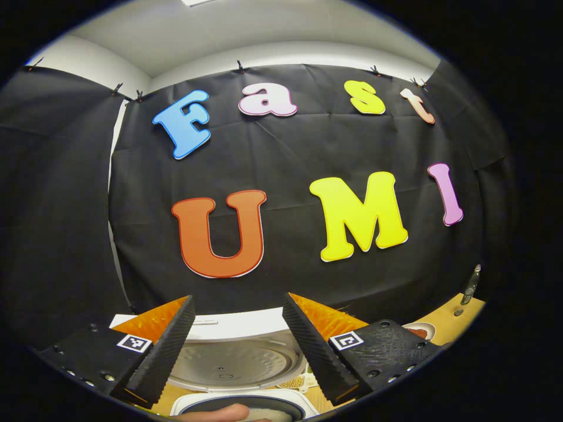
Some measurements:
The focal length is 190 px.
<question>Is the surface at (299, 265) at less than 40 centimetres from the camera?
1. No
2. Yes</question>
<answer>1. No</answer>
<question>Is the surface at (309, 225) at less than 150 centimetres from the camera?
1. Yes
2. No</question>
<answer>1. Yes</answer>
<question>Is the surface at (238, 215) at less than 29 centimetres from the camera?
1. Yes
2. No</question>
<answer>2. No</answer>
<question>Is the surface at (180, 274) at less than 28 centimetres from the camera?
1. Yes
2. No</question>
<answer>2. No</answer>
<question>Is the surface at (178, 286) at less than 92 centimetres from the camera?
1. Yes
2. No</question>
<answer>1. Yes</answer>
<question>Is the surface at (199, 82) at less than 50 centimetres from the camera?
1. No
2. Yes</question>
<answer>1. No</answer>
